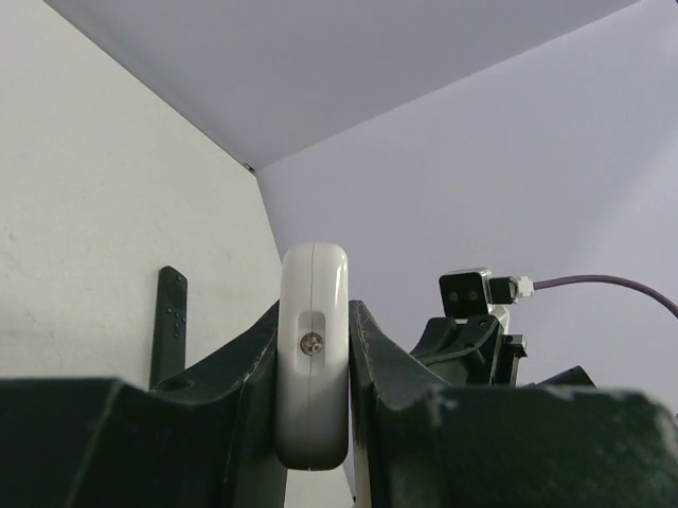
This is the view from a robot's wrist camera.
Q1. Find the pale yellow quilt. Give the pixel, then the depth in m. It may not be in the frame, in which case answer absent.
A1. absent

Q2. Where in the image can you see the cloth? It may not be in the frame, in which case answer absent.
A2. absent

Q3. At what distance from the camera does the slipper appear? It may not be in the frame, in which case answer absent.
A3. absent

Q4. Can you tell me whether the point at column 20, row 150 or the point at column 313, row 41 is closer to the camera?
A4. the point at column 20, row 150

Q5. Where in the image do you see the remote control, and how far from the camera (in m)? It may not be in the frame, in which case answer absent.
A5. column 170, row 323, 0.437 m

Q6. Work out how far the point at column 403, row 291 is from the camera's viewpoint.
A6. approx. 0.848 m

